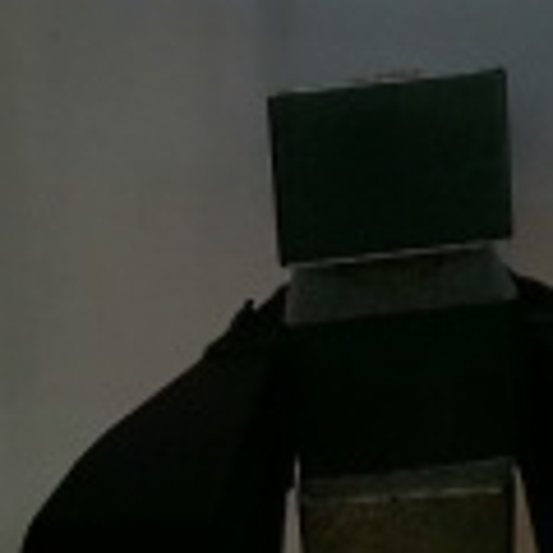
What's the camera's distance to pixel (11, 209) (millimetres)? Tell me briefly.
It's about 180 millimeters away.
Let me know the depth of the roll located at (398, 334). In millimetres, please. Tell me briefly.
Somewhere near 100 millimeters.
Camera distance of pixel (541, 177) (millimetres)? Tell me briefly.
Roughly 154 millimeters.
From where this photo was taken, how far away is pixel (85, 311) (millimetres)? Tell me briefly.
The depth is 181 millimeters.
